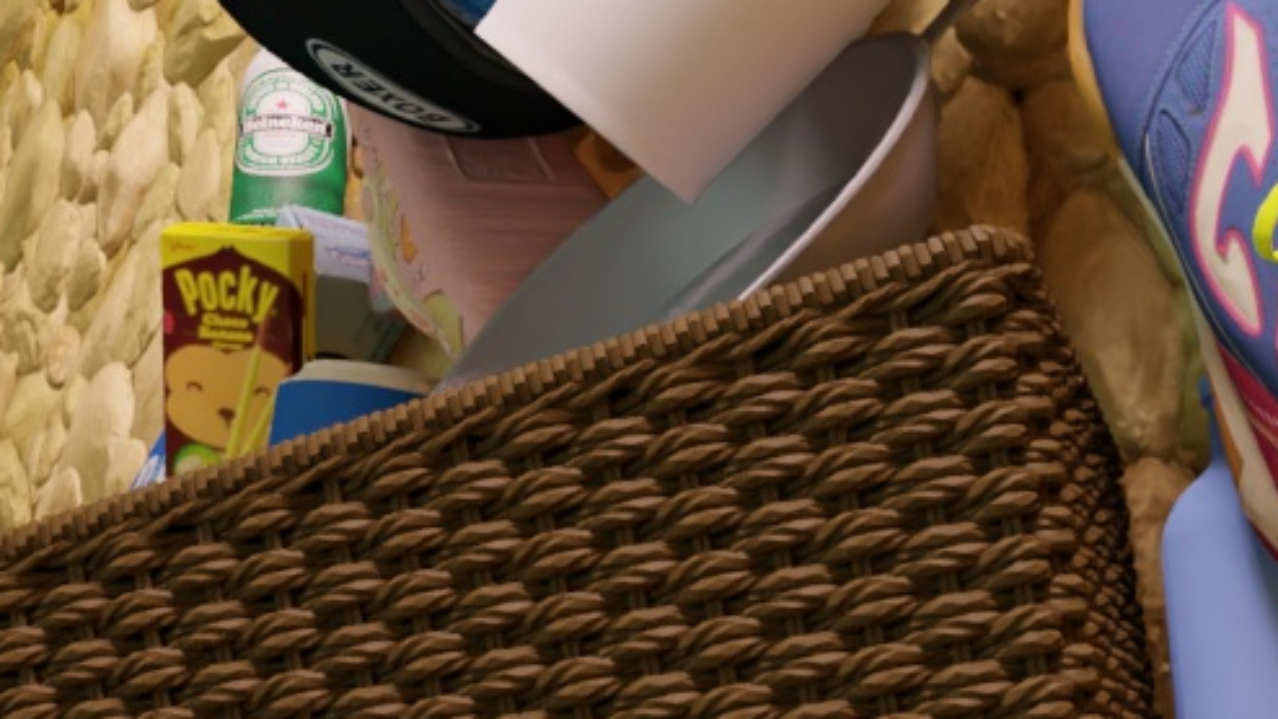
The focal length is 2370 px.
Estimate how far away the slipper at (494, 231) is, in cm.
87.8
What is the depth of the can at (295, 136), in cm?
109.1
